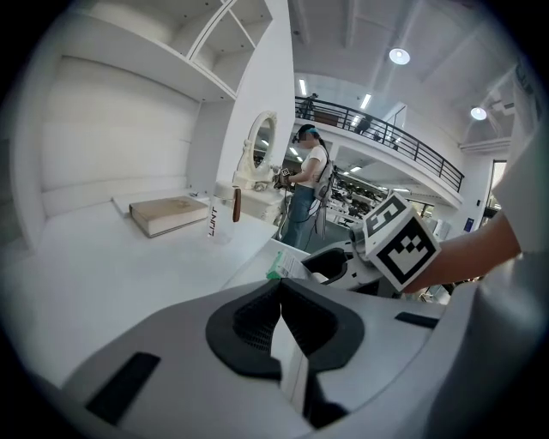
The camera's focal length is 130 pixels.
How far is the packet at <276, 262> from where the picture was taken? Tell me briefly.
Roughly 17.7 centimeters from the viewpoint.
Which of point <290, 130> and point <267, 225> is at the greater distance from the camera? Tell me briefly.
It's point <290, 130>.
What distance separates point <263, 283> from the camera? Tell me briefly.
9.4 centimeters or so.
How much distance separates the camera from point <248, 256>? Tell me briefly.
About 32.6 centimeters.
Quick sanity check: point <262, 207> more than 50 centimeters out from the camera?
Yes
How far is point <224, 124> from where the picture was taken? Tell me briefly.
That's 50.9 centimeters.
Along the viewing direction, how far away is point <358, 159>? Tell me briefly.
Estimated at 345.2 centimeters.
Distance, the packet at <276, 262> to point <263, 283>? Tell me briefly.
Estimated: 8.5 centimeters.
